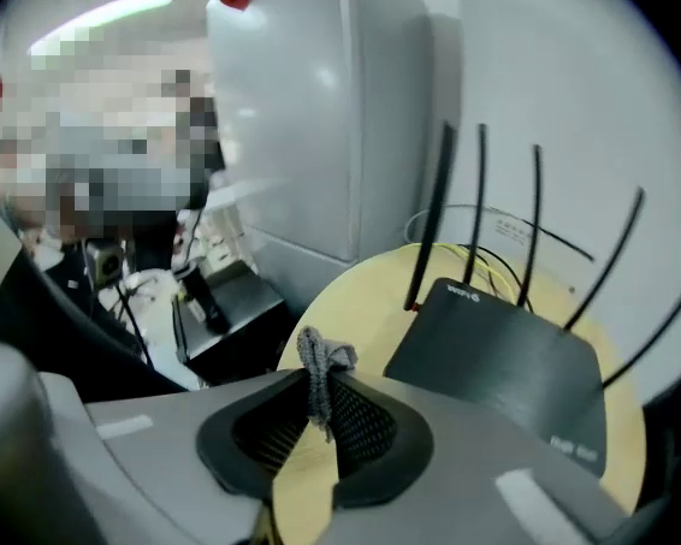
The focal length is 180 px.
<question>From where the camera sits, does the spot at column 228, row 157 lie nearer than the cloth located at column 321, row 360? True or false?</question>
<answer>false</answer>
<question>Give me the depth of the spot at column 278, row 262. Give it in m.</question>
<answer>Maybe 0.574 metres.</answer>
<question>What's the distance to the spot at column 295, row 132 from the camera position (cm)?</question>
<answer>Roughly 29.4 centimetres from the viewpoint.</answer>
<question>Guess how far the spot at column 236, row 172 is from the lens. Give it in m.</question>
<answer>Looks like 0.485 metres.</answer>
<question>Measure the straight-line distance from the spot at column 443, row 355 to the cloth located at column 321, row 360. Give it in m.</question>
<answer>About 0.106 metres, straight-line.</answer>
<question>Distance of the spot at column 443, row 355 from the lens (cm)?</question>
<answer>13.6 centimetres, roughly.</answer>
